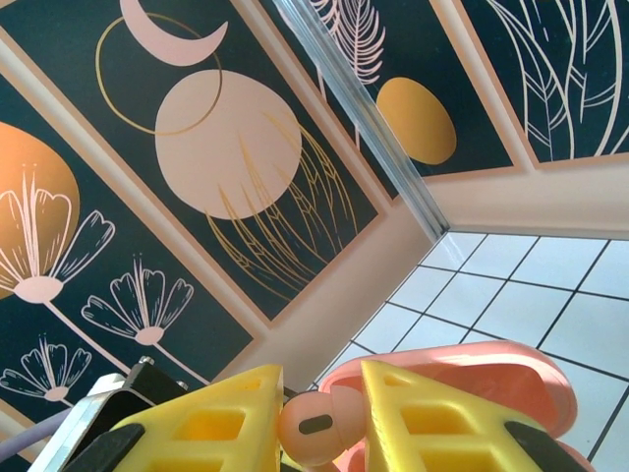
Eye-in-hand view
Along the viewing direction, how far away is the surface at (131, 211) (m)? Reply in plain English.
Looking through the camera, the surface at (131, 211) is about 0.607 m away.

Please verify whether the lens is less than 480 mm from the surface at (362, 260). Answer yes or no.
No.

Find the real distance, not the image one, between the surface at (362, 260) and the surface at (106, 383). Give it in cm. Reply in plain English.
The Euclidean distance from the surface at (362, 260) to the surface at (106, 383) measures 67.0 cm.

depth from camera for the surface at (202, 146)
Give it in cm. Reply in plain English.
Relative to the camera, the surface at (202, 146) sits at a depth of 64.8 cm.

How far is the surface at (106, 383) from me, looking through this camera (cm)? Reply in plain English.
The surface at (106, 383) appears at a camera distance of 14.4 cm.

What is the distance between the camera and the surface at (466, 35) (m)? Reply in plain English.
From the viewpoint of this photo, the surface at (466, 35) is 0.512 m away.

